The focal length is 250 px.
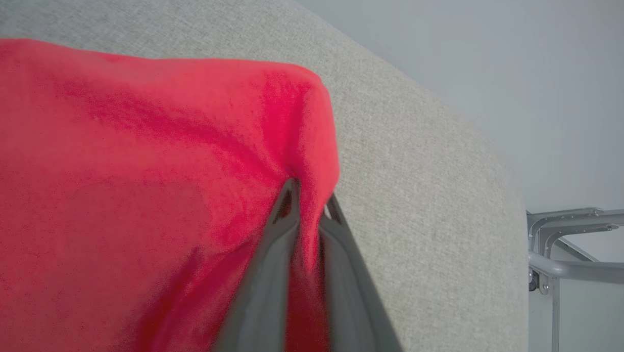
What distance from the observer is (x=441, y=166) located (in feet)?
0.722

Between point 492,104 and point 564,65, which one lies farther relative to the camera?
point 492,104

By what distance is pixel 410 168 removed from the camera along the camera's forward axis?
0.201m

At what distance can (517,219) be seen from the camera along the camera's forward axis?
0.259 meters

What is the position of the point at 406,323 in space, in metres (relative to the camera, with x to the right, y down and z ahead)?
(0.061, 0.096, 0.163)

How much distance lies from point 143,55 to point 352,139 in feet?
0.445

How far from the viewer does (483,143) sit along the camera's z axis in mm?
267

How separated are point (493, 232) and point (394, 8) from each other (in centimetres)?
34.0

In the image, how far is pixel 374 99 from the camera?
0.205 metres

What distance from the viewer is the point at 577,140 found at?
497mm

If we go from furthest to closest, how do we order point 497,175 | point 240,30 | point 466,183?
point 497,175 → point 466,183 → point 240,30

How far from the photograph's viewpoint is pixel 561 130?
1.603 feet

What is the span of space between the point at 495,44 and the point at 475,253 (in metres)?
0.348

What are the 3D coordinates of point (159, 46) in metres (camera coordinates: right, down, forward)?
(-0.086, -0.073, 0.135)

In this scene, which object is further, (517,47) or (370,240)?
(517,47)

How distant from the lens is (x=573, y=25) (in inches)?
13.41
